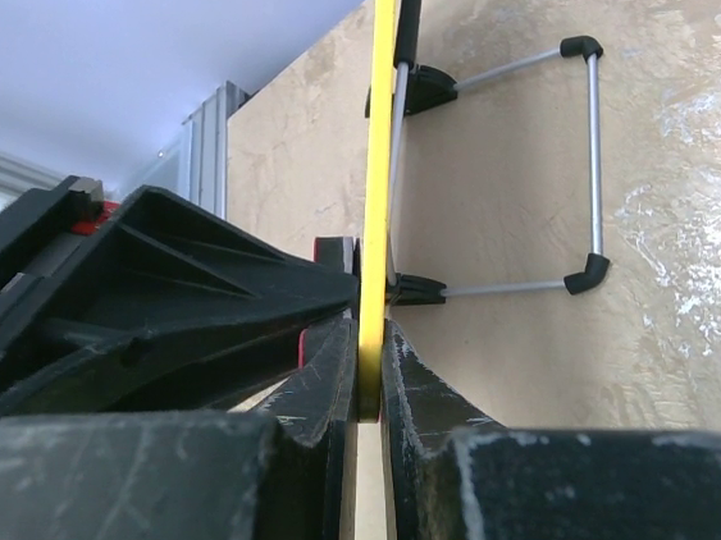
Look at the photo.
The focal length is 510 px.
1. Next, the distance between point 200,352 and point 278,502. I need it in mm. Answer in JSON.
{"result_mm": 111}
2. Next, the distance between point 388,406 and point 56,83. I need it in mm. Answer in JSON.
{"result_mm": 643}
3. Next, the distance between point 450,76 and point 90,27. I need it in mm. Answer in JSON.
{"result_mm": 387}
4. What's the distance to point 388,406 from the camera position (mm)? Answer in JSON.
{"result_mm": 89}
5. point 698,260 vs point 56,83, which is further away
Answer in JSON.
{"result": "point 56,83"}
6. delta depth point 200,352 vs point 278,502 (mm)? Answer in JSON.
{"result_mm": 104}
7. Pick the nearer of point 90,27 and point 450,76. Answer in JSON.
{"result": "point 450,76"}
